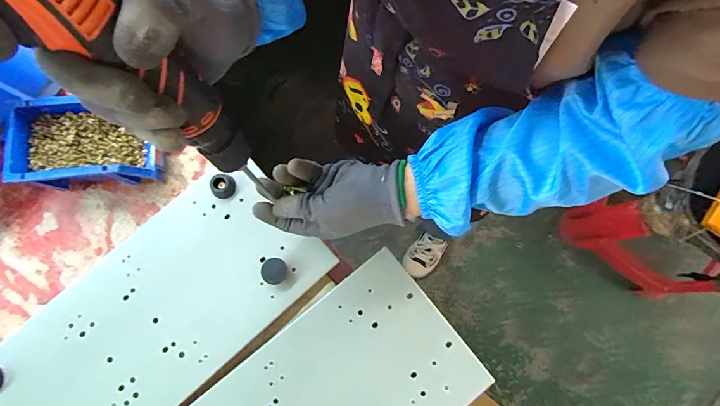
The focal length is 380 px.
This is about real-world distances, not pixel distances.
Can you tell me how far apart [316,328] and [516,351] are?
3.374ft

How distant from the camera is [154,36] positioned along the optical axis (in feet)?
0.57

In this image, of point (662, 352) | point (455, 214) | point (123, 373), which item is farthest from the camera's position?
point (662, 352)

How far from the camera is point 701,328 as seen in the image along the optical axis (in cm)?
124.4

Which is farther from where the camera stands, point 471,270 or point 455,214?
point 471,270

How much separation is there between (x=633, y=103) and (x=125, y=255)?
52.8 centimetres

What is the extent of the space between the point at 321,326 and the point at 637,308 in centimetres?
125.8

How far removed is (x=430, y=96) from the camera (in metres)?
0.45

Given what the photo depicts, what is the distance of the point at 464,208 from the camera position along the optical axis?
0.34 metres

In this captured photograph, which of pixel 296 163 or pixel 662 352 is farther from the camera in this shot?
pixel 662 352

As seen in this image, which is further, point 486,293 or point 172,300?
point 486,293

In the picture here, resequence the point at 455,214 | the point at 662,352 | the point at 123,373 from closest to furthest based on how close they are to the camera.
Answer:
the point at 455,214 < the point at 123,373 < the point at 662,352

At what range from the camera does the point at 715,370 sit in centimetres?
124.2

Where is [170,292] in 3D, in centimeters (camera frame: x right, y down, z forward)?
(-23.2, 11.0, 45.7)

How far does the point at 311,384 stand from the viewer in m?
0.44

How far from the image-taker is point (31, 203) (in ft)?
1.60

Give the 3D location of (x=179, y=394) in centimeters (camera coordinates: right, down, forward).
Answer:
(-20.9, 22.2, 43.3)

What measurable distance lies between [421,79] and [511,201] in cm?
17.4

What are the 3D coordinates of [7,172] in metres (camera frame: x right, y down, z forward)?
(-0.408, -0.035, 0.427)

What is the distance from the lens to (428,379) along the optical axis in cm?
44.6

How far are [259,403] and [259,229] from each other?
20.1 centimetres

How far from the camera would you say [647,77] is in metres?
0.24

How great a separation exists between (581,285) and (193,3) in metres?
1.42
